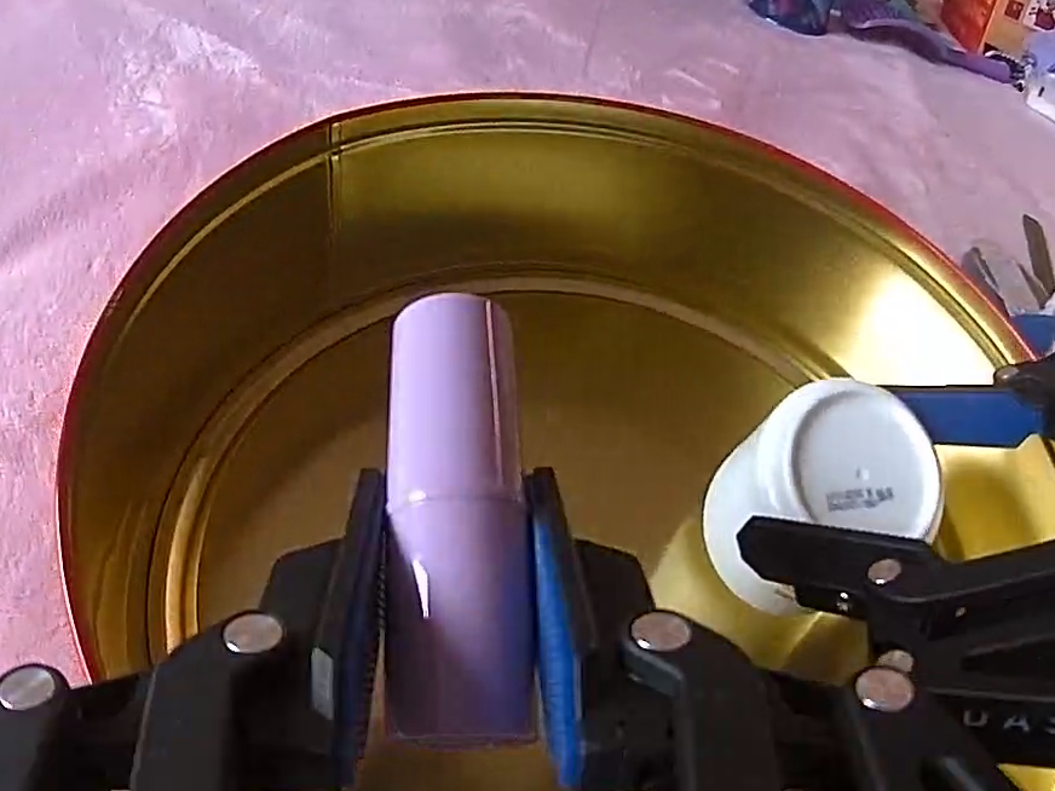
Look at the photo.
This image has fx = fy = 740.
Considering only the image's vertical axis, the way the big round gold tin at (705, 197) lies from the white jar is up.
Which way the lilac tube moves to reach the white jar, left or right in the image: right.
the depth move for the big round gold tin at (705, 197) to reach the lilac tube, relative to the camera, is closer
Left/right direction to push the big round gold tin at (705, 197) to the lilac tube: left.
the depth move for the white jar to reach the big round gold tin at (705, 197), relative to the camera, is farther
